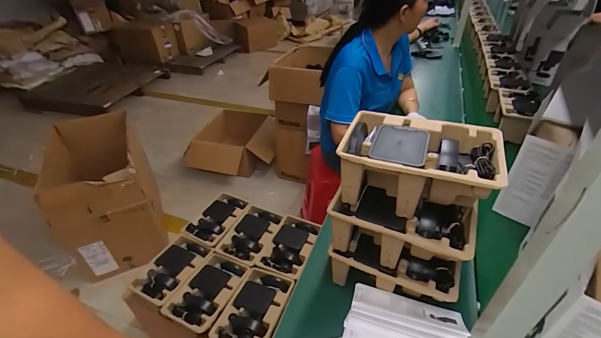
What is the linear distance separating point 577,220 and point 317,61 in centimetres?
187.0

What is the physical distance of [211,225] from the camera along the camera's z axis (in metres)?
1.072

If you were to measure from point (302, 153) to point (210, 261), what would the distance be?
1.043 meters

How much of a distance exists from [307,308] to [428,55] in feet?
5.479

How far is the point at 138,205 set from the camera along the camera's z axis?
1.352 metres

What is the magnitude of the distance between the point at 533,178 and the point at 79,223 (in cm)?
159.7

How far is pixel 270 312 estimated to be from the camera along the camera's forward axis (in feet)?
2.659

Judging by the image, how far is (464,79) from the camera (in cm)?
156.6

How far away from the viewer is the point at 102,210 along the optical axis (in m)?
1.298

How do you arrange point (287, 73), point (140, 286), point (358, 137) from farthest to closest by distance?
point (287, 73)
point (140, 286)
point (358, 137)

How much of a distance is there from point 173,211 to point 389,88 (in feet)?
4.673

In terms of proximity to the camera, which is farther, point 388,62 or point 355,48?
point 388,62

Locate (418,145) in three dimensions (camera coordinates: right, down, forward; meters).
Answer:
(0.178, -0.035, 0.464)

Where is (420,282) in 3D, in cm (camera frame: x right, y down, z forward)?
(20.6, 19.5, 52.7)

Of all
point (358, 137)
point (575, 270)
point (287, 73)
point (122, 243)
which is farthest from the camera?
point (287, 73)

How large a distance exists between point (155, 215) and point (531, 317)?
1427mm

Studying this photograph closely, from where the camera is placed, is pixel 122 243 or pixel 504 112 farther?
pixel 122 243

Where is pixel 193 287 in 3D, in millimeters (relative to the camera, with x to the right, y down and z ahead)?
(-308, 339, 883)

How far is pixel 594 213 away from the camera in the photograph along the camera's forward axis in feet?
0.879

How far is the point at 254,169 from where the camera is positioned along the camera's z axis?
6.966 ft

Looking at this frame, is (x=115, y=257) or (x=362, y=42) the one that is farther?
(x=115, y=257)

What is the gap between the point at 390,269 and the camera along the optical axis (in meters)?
0.545

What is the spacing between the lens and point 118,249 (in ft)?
4.738
